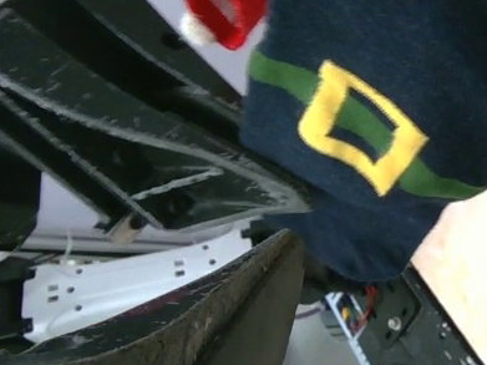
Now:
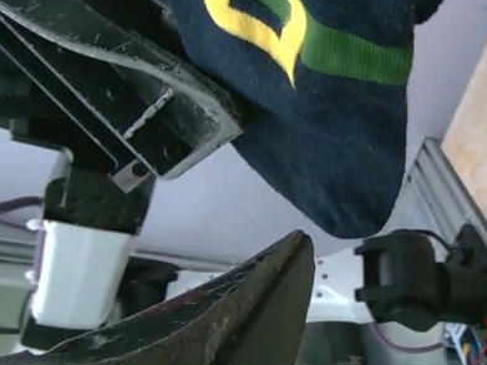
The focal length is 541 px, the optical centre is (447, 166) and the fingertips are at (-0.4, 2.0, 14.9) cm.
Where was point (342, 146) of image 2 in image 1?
[380, 215]
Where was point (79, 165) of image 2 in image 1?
out of view
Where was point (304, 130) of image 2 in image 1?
[350, 203]
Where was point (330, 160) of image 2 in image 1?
[360, 221]
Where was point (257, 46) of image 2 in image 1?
[345, 163]
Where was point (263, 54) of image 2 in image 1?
[352, 170]
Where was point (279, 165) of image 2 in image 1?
[301, 220]
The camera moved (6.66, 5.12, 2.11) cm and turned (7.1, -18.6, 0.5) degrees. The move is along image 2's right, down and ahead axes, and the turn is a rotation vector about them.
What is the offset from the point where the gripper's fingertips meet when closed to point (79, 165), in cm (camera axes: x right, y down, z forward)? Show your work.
Match in image 1: out of view, so can't triangulate
Estimated depth ≈ 30.2 cm
Right of the camera ≈ -20.9 cm
Down from the camera ≈ -0.1 cm
Offset = (right, down, depth) - fingertips = (-20.9, -0.1, 30.2) - (-0.4, 2.0, 14.9) = (-20.5, -2.1, 15.3) cm
Between the fingers? no
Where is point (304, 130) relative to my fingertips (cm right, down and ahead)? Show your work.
Match in image 1: (350, 203)
Lens distortion: small
With the camera's turn undone = (350, 203) rotated by (-7.1, 18.6, -0.5) degrees = (528, 272)
Parallax in x = 528 - 304 = 224 px
Pixels from centre = 528 - 447 = 81 px
Depth = (focal length · move right - pixels from centre · move ahead) / parallax = (541 · 6.66 - 81 · 2.11) / 224 = (3603.06 - 170.91) / 224 = 3432.15 / 224 = 15.3 cm
Right of the camera = (x - centre x) · depth / focal length = (304 - 447) · 15.3 / 541 = -4.0 cm
Down from the camera = (y - centre y) · depth / focal length = (130 - 166) · 15.3 / 541 = -1.0 cm
Offset = (right, down, depth) - fingertips = (-4.0, -1.0, 15.3) - (-0.4, 2.0, 14.9) = (-3.6, -3.0, 0.4) cm
Between the fingers? no
